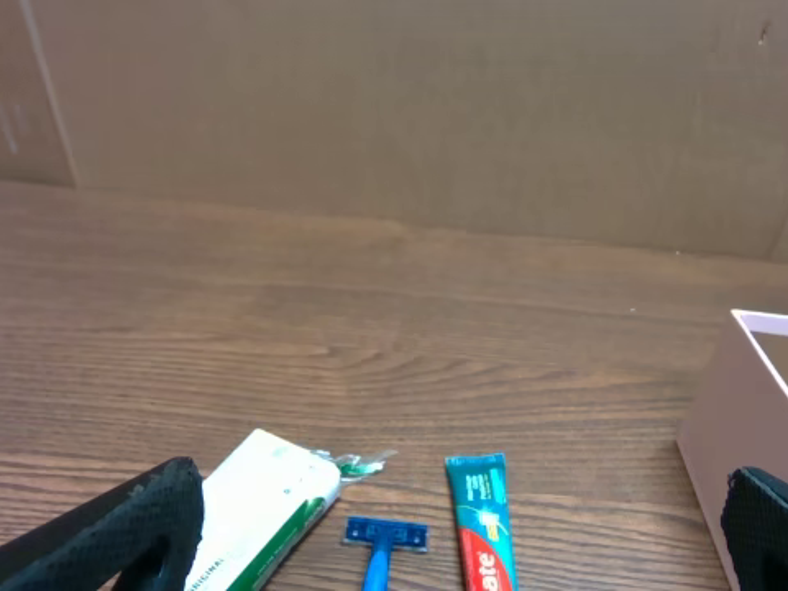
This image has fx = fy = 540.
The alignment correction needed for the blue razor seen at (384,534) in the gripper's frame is 4 cm left and 15 cm down.
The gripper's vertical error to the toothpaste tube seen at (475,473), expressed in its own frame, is 15 cm down.
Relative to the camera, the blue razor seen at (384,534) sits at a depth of 26 cm.
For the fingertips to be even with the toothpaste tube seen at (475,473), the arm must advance 15 cm.
